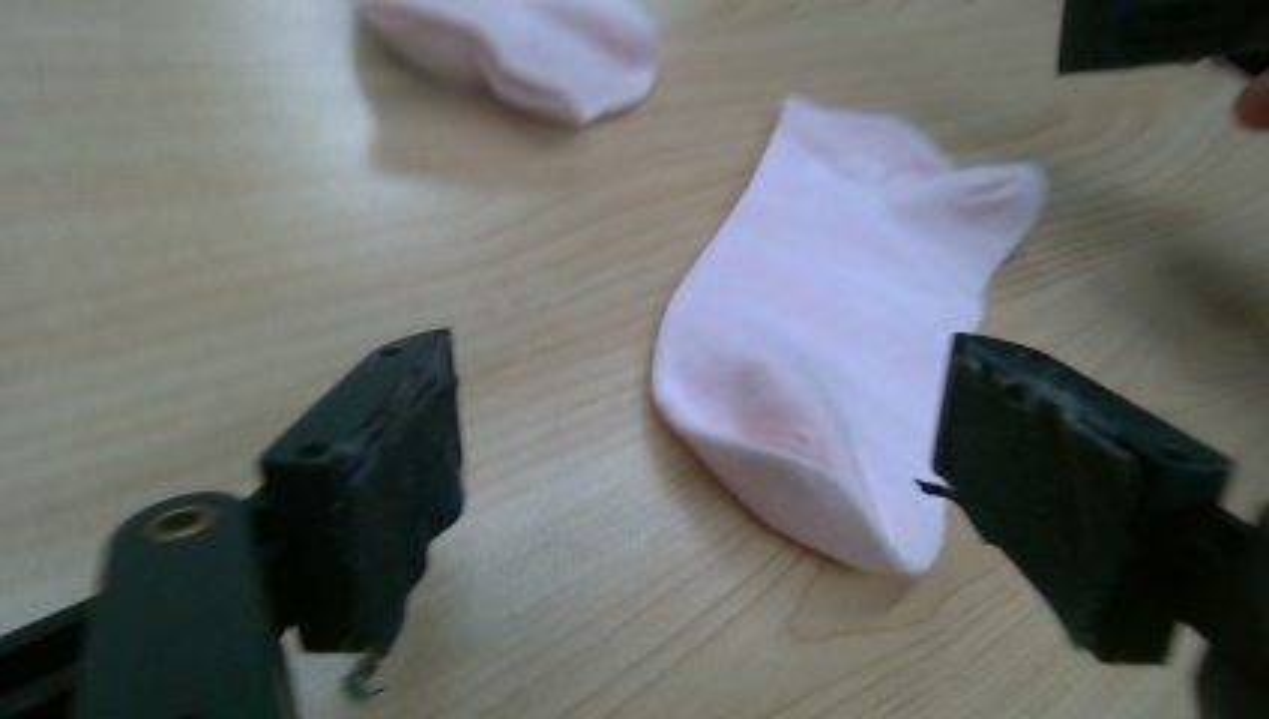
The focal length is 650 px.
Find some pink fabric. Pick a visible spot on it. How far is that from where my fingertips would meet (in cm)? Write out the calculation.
Where the fingertips would meet: at (690, 402), depth ~ 11.4 cm
Pink fabric: at (561, 55), depth ~ 20.2 cm
Forward = object depth - fingertip depth = 20.2 - 11.4 = 8.8 cm
Right of the fingertips ~ -3.3 cm
Down from the fingertips ~ -10.2 cm
Distance = sqrt(forward**2 + right**2 + down**2) = sqrt(8.8**2 + (-3.3)**2 + (-10.2)**2) = 13.9 cm
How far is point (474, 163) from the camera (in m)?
0.19
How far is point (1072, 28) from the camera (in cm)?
19.7
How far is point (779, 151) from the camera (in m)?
0.23
